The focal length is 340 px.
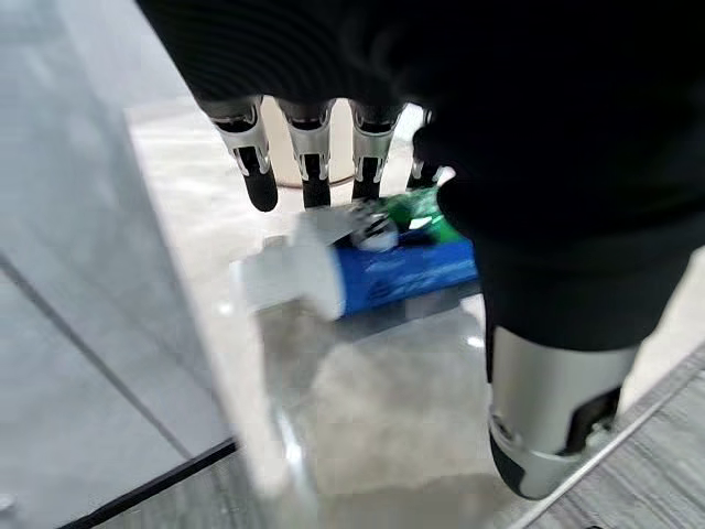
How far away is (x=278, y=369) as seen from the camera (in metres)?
0.17

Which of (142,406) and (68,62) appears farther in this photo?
(142,406)

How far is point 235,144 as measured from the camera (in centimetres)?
13.9

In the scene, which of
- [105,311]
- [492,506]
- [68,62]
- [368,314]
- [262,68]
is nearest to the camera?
[262,68]

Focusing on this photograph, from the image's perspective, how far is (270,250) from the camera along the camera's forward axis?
0.16 meters

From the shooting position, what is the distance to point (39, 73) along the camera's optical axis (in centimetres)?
34.3

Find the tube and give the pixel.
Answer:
(364, 265)

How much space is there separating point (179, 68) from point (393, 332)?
0.13m

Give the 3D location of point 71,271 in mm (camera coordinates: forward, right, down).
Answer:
(451, -376, -18)

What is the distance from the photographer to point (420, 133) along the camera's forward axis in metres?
0.07

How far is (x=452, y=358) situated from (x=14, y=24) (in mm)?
492

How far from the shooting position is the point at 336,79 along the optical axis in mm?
71

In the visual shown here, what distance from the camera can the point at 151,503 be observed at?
771 mm

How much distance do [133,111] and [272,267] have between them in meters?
0.38

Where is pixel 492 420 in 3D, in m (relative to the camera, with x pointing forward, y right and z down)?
(0.090, 0.035, 0.035)

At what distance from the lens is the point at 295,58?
68mm

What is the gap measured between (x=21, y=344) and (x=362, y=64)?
622 millimetres

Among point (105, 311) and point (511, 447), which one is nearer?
point (511, 447)
